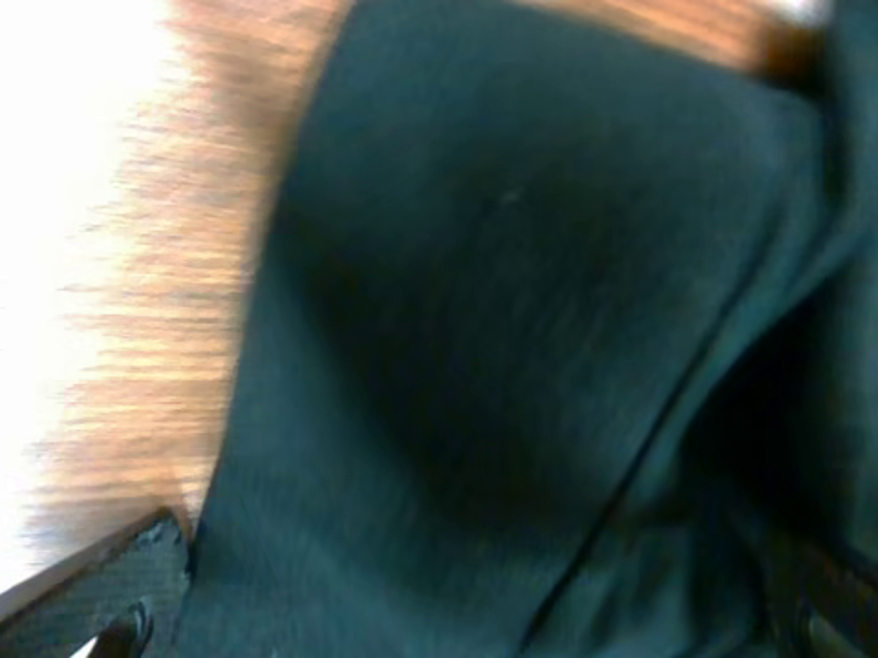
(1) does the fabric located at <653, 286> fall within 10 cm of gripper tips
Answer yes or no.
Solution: yes
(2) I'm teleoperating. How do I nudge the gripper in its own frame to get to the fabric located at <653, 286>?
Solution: right: 3.0 cm, up: 3.6 cm, forward: 2.0 cm
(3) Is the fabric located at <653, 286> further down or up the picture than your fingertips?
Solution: up
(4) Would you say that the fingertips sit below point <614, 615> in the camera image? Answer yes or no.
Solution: no
